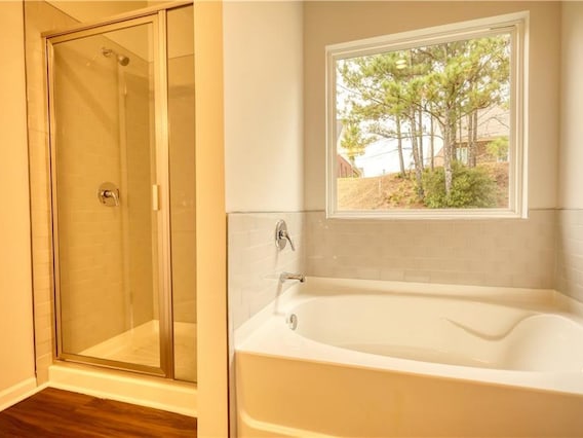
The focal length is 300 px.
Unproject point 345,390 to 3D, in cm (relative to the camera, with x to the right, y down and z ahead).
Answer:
(20, 64, 112)

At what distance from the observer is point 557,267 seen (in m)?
1.75

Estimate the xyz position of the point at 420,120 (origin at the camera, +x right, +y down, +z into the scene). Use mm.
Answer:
(903, -687, 2101)

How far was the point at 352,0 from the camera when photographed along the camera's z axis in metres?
2.08

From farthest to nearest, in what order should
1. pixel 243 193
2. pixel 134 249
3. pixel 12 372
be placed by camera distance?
pixel 134 249 → pixel 12 372 → pixel 243 193

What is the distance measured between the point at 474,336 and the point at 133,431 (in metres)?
1.86

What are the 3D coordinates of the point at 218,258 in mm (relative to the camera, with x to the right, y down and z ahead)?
(-290, 157, 1212)

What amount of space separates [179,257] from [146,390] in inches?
27.8

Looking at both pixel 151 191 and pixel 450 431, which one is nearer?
pixel 450 431

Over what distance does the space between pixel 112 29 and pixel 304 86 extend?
1.21 meters

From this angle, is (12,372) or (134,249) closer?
(12,372)

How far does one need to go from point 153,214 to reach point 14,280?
759 millimetres

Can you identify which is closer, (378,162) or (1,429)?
(1,429)

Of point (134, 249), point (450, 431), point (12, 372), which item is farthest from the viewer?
point (134, 249)

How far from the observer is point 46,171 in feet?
5.95

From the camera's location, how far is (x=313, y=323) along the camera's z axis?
1916mm

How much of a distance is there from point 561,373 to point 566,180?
1152 mm

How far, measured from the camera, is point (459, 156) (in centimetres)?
203

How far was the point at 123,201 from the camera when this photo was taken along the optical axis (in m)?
2.15

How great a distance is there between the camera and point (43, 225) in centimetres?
180

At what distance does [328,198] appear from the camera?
7.38 ft

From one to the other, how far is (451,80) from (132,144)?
219cm

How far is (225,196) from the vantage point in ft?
3.94
